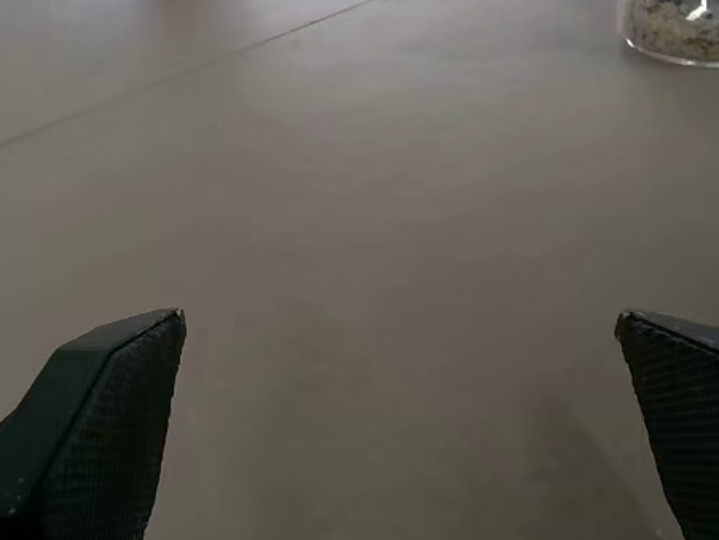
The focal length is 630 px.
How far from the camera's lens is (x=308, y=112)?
205mm

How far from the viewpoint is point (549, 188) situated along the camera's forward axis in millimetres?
161

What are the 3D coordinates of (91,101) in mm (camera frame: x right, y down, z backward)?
(-100, -63, -232)

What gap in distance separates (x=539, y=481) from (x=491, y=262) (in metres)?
0.055

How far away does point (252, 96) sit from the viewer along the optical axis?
0.218 meters

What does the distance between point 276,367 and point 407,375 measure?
0.085ft

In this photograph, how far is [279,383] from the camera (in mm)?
122

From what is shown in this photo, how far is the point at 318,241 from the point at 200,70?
0.117m

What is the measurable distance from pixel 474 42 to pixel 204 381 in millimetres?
161

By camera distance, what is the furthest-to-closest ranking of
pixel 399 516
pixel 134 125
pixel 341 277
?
pixel 134 125 > pixel 341 277 > pixel 399 516

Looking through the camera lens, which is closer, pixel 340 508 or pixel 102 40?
pixel 340 508

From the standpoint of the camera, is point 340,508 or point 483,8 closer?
point 340,508

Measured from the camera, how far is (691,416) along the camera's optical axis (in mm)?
80

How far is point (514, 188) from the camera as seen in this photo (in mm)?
163

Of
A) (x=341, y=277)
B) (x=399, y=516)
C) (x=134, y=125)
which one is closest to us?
(x=399, y=516)

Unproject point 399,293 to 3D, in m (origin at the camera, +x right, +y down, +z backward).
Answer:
(0.009, 0.006, -0.140)

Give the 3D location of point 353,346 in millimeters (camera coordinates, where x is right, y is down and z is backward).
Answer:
(-1, 16, -130)

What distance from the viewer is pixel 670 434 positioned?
8.4cm

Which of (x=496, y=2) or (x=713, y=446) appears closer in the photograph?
(x=713, y=446)

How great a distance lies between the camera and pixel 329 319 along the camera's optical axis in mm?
136

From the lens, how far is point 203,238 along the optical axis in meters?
0.165

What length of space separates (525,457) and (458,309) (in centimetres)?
3.7

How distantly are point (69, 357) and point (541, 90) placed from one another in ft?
0.543
